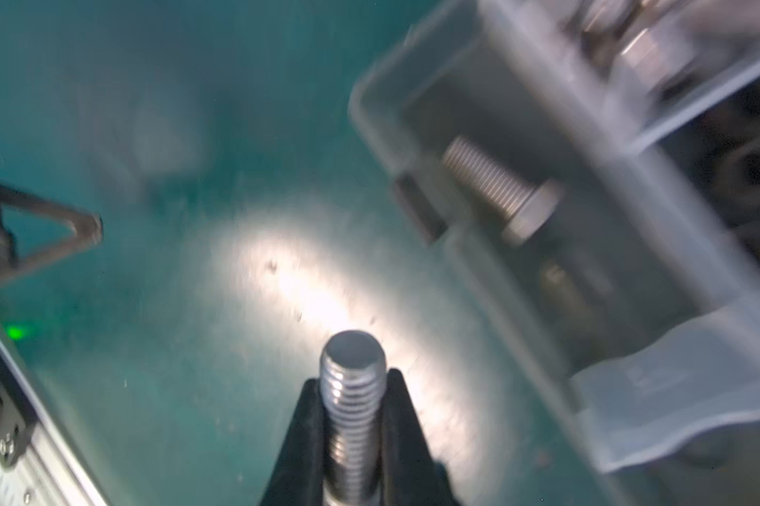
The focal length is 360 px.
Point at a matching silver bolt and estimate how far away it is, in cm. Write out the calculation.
Pixel: (524, 203)
Edges: (449, 170), (547, 219)
Apparent size = √((547 - 449)² + (219 - 170)²) = 110 px
Real size ≈ 4.8 cm
Depth = focal length × real size / apparent size = 360 × 4.8 / 110 = 15.7 cm
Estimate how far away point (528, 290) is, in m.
0.167
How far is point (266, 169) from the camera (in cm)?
22.5
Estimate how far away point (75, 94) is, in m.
0.295
